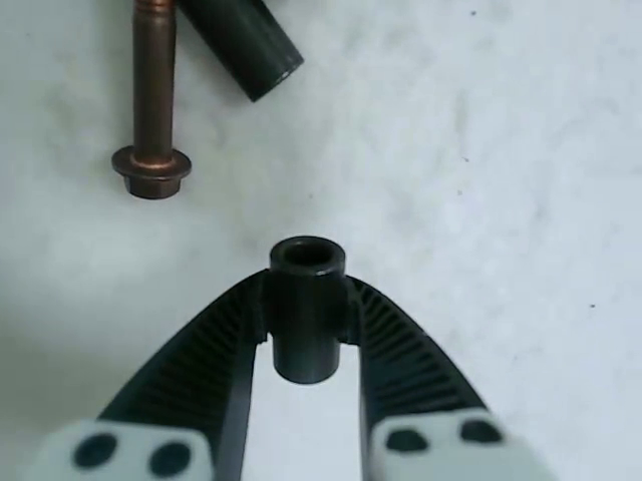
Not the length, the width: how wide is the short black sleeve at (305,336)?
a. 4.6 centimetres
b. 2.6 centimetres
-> b. 2.6 centimetres
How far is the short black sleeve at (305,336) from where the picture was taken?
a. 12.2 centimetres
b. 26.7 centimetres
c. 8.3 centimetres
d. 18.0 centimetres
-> a. 12.2 centimetres
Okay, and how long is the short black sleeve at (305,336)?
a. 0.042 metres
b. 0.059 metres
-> a. 0.042 metres
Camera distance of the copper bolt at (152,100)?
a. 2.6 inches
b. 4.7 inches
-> b. 4.7 inches
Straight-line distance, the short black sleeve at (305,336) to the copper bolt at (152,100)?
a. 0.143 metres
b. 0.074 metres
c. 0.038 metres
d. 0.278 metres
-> b. 0.074 metres
